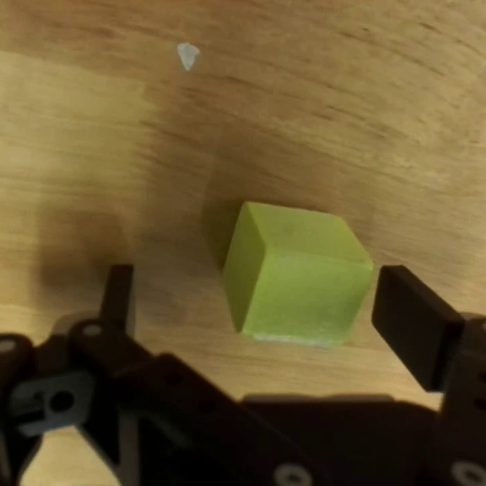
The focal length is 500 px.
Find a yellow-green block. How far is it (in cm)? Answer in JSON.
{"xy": [298, 264], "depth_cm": 13.4}
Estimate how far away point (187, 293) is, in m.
0.168
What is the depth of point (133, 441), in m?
0.099
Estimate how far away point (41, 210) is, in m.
0.149
